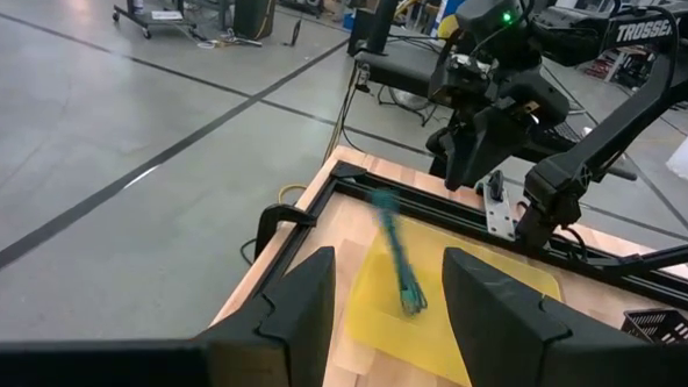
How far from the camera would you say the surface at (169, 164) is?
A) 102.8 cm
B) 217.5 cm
B
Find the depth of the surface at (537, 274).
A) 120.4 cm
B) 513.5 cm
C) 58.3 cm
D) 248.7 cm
C
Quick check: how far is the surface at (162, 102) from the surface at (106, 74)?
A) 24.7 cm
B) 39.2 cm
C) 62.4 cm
C
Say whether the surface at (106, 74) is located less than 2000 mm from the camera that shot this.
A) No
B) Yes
A
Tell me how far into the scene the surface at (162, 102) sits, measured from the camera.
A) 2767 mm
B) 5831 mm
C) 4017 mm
A
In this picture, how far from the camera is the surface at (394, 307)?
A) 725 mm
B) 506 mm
B
